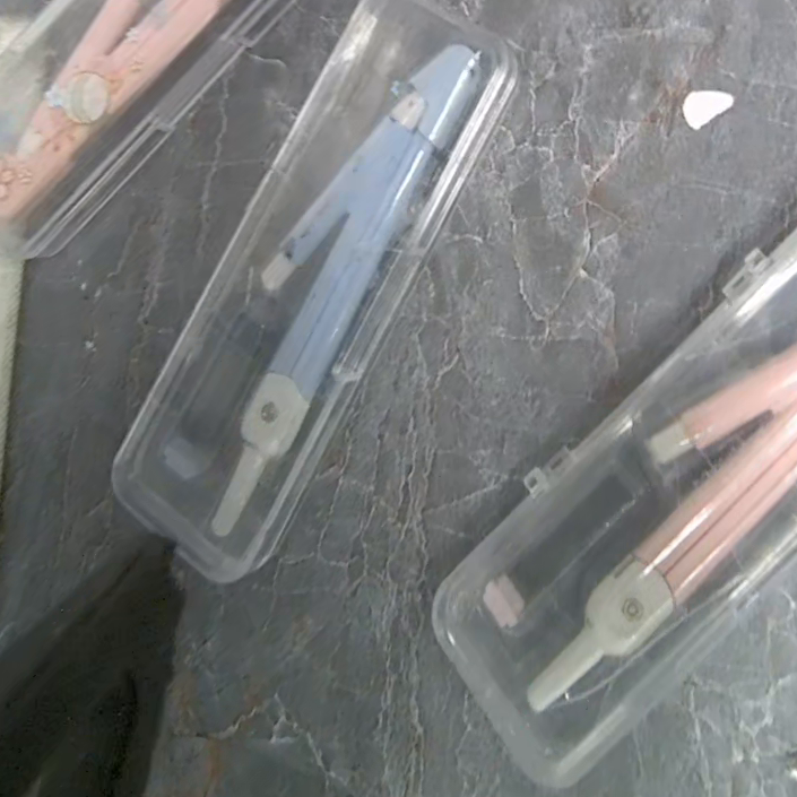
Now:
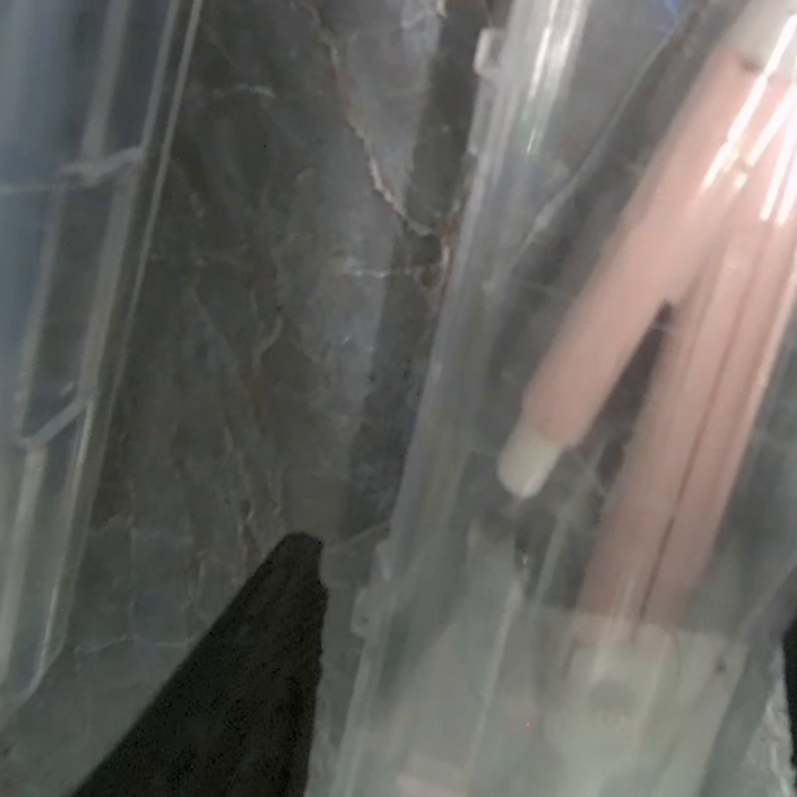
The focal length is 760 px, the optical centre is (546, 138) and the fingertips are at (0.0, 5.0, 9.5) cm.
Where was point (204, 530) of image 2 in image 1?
[381, 482]
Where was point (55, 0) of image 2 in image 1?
[411, 182]
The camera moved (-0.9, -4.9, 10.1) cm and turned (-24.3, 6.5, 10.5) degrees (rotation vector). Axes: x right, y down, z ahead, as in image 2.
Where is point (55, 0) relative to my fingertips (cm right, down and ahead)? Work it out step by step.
In image 1: (411, 182)
Lens distortion: small
Without the rotation = (411, 182) rotated by (24.3, -6.5, -10.5) degrees = (287, -120)
Disparity in x = 287 - 55 = 232 px
Pixels from centre = 287 - 546 = -259 px
Depth = (focal length * move right - pixels from centre * move ahead) / disparity = (760 * (-0.9) - (-259) * 10.1) / 232 = (-684 - (-2615.9)) / 232 = 1931.9 / 232 = 8.3 cm
Right of the camera = (x - centre x) * depth / focal length = (55 - 546) * 8.3 / 760 = -5.4 cm
Down from the camera = (y - centre y) * depth / focal length = (0 - 138) * 8.3 / 760 = -1.5 cm
Offset = (right, down, depth) - fingertips = (-5.4, -1.5, 8.3) - (0.0, 5.0, 9.5) = (-5.4, -6.5, -1.2) cm
Between the fingers? no
